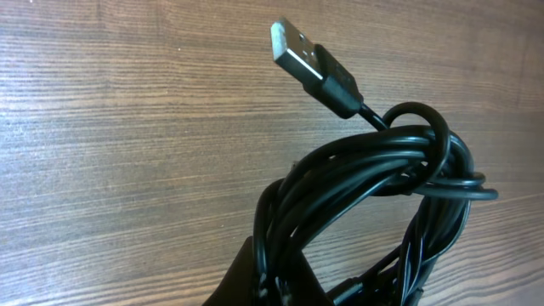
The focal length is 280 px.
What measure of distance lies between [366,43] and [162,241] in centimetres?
25.2

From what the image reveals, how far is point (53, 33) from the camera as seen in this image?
173 millimetres

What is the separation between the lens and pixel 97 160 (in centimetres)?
18.9

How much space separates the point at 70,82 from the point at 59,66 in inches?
0.45

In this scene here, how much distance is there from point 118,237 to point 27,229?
0.053m

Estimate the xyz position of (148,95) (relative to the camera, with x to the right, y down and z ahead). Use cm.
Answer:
(-8.9, -4.2, 19.7)

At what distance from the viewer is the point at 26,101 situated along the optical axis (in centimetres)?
17.1

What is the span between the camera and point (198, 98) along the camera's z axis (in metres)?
0.210

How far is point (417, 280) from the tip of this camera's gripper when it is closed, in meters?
0.071

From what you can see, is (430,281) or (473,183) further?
(430,281)

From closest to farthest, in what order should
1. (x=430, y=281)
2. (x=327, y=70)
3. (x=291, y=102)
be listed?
(x=327, y=70), (x=291, y=102), (x=430, y=281)

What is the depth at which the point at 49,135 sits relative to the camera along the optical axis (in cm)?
17.8

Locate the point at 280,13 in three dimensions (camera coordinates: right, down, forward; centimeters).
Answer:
(0.7, -11.7, 22.8)

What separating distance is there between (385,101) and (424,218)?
193 mm

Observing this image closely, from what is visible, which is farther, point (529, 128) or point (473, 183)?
point (529, 128)

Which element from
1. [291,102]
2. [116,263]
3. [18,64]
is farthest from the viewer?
[291,102]

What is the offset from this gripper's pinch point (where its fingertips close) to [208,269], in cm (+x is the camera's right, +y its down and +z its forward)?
(-5.1, 6.1, 13.1)

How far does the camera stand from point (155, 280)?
0.211 metres

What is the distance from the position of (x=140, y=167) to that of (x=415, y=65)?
282 mm

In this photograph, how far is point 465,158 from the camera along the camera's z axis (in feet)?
0.318

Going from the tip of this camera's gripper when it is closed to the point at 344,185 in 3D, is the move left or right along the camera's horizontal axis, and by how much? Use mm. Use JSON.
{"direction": "right", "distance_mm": 24}

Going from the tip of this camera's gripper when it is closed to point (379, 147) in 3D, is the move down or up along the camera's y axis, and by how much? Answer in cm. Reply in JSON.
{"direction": "up", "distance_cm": 3.6}

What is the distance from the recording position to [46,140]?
0.177 meters

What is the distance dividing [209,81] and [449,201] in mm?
175

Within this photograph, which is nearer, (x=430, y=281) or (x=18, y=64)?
(x=18, y=64)

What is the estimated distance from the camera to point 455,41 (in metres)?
0.308

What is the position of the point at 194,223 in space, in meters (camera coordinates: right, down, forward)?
(-0.062, 0.055, 0.218)
